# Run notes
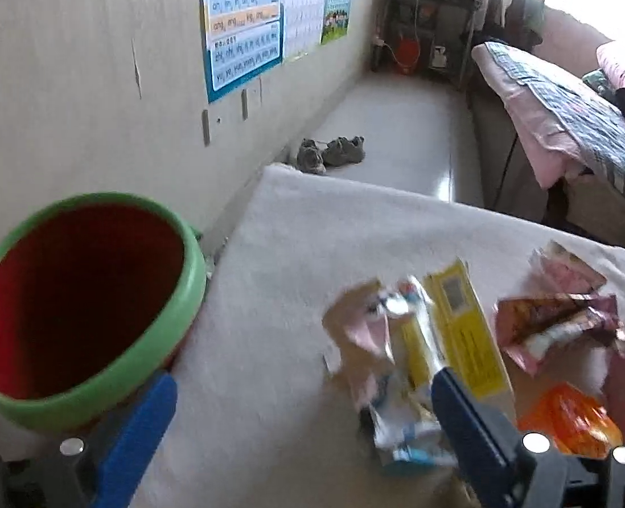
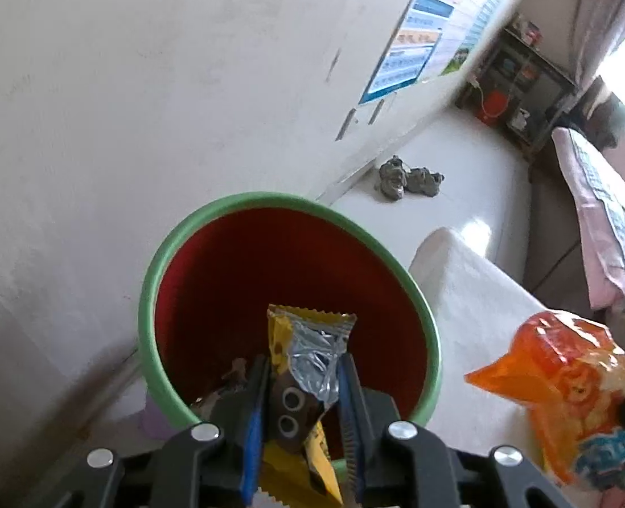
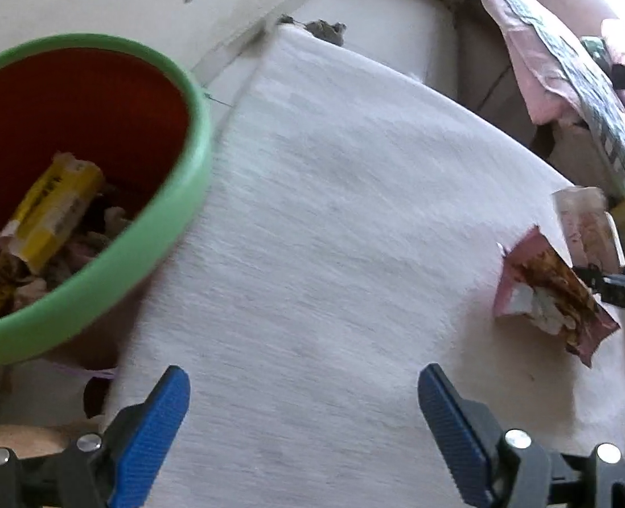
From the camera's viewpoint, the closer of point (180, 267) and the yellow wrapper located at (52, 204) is point (180, 267).
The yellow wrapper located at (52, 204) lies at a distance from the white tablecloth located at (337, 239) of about 23.1 cm.
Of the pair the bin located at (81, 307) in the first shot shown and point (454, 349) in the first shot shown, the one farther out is the bin located at (81, 307) in the first shot shown.
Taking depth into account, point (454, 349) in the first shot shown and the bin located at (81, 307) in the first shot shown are 38.6 cm apart.
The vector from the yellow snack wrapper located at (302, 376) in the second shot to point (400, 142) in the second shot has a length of 142.3 cm.
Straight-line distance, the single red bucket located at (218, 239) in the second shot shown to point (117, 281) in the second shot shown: 18.0 cm.
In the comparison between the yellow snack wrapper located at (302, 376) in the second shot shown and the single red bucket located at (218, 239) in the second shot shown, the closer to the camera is the yellow snack wrapper.
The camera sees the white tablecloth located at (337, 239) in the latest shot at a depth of 21.3 cm.
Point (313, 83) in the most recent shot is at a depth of 26.9 cm.
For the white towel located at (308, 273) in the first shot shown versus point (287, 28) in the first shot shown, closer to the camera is the white towel located at (308, 273) in the first shot shown.
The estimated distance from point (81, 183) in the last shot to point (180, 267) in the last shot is 17.2 cm.
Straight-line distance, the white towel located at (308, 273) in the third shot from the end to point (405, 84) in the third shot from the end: 221.6 cm.
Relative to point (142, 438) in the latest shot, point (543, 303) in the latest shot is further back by 13.9 cm.
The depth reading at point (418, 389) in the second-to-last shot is 25.5 cm.
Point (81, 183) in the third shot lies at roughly 25.6 cm from the camera.
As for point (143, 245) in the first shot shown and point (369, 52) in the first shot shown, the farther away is point (369, 52) in the first shot shown.
